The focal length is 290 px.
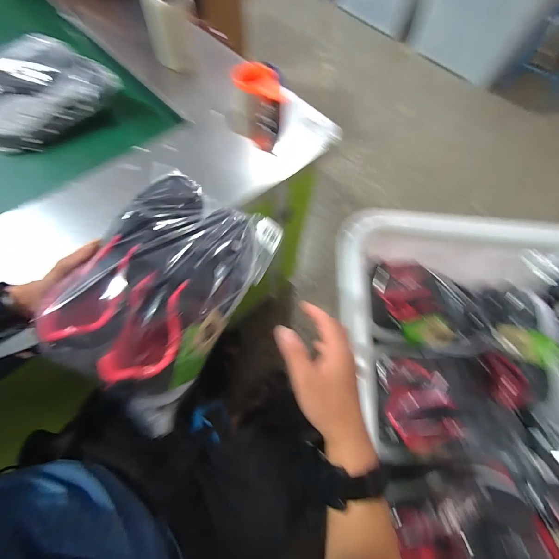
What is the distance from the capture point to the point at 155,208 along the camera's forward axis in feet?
1.215

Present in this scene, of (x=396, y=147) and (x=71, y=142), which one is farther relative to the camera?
(x=396, y=147)

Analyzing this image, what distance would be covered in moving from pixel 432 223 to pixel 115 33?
1.139 metres

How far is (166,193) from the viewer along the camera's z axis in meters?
0.391

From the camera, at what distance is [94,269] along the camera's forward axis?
1.045 ft

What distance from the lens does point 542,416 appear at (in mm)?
531

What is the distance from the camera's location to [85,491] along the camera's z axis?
331mm

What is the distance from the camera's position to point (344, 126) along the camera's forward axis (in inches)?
72.52

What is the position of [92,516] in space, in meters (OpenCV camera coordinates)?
(-0.195, 0.247, 0.307)

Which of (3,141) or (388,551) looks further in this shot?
(3,141)

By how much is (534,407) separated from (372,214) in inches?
18.37

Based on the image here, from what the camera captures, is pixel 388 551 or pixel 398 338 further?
pixel 398 338

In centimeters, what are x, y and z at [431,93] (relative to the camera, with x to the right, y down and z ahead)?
(102.3, -124.7, 197.1)

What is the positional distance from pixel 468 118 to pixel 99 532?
248.9cm

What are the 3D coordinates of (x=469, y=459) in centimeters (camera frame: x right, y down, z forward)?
(33.8, 32.0, 52.0)

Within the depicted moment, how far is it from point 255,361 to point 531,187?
78.96 inches

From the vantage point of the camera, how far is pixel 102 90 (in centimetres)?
64.0

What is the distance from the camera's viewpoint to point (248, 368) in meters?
1.060

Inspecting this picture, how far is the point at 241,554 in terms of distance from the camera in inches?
16.41

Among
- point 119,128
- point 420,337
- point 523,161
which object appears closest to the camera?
point 420,337

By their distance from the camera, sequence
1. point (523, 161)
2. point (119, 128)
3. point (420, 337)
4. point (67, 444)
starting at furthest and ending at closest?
1. point (523, 161)
2. point (119, 128)
3. point (420, 337)
4. point (67, 444)

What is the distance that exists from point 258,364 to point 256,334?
0.365ft

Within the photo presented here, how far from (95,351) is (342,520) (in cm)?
30.8
